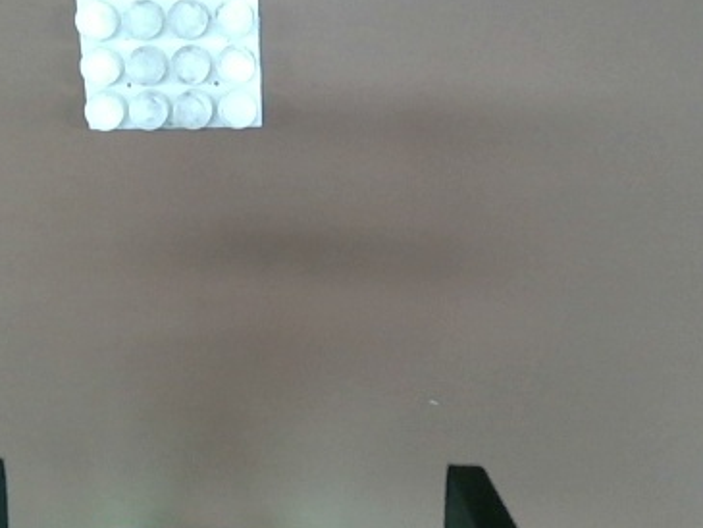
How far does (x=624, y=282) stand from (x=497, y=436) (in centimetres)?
16.5

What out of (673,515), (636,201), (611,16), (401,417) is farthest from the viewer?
(673,515)

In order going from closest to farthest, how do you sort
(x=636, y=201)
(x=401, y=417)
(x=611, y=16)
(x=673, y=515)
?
(x=611, y=16) < (x=636, y=201) < (x=401, y=417) < (x=673, y=515)

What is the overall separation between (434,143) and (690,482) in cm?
37.6

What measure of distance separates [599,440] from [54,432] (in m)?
0.46

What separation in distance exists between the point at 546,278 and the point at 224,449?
0.30m

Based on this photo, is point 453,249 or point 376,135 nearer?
point 376,135

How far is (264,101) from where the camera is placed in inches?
21.05

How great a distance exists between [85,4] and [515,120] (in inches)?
12.45

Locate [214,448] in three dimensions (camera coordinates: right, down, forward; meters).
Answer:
(-0.118, 0.157, 0.643)

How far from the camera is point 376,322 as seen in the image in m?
0.60

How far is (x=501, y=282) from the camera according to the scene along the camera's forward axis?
596 millimetres

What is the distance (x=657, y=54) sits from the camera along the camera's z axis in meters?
0.54

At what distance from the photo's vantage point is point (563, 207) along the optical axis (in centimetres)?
57.5

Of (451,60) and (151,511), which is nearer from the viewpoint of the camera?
(451,60)

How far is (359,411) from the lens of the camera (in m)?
0.64

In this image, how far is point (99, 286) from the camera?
0.58m

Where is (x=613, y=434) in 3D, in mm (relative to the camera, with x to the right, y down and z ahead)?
(216, 141, 654)

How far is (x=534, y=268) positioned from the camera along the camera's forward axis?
1.946 feet

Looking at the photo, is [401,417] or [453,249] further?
[401,417]

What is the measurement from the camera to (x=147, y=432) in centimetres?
63.4

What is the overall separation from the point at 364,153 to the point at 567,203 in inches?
6.19

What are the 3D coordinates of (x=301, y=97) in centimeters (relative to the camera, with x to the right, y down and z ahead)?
(-3.7, -12.1, 53.5)
